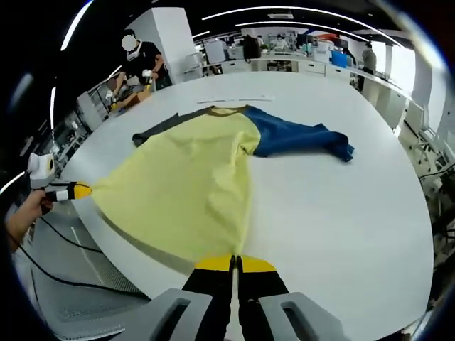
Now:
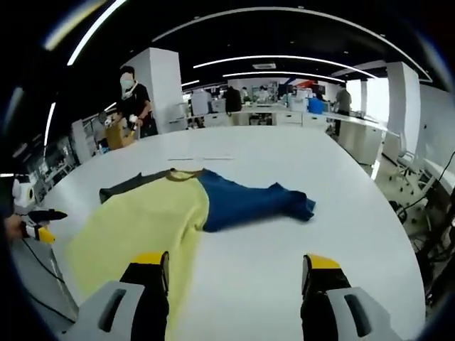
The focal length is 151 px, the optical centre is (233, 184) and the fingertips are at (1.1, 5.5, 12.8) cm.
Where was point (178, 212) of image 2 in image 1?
[227, 140]
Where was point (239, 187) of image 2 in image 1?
[286, 123]
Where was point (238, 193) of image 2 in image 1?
[286, 127]
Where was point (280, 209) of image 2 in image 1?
[325, 146]
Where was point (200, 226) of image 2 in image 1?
[250, 151]
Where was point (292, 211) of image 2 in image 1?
[335, 150]
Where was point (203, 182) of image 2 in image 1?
[249, 116]
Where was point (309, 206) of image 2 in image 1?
[349, 149]
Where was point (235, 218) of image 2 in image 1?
[284, 148]
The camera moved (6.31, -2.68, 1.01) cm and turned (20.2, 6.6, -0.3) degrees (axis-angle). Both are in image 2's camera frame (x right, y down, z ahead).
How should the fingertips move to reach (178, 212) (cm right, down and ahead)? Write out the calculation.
Same point in image 1: (227, 140)
Lens distortion: too large to triangulate
Depth by eye ≈ 28.2 cm
Right of the camera ≈ -11.0 cm
Down from the camera ≈ 5.4 cm
Offset = (right, down, depth) - fingertips = (-11.0, 5.4, 28.2) - (1.1, 5.5, 12.8) = (-12.1, -0.1, 15.4) cm
Between the fingers? no
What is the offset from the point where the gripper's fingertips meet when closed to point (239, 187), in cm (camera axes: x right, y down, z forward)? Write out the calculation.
Same point in image 1: (286, 123)
Lens distortion: too large to triangulate
Depth by eye ≈ 33.9 cm
Right of the camera = (x - centre x) × depth / focal length = (239 - 233) × 33.9 / 151 = 1.3 cm
Down from the camera = (y - centre y) × depth / focal length = (187 - 184) × 33.9 / 151 = 0.7 cm
Offset = (right, down, depth) - fingertips = (1.3, 0.7, 33.9) - (1.1, 5.5, 12.8) = (0.2, -4.8, 21.1) cm
Between the fingers? no
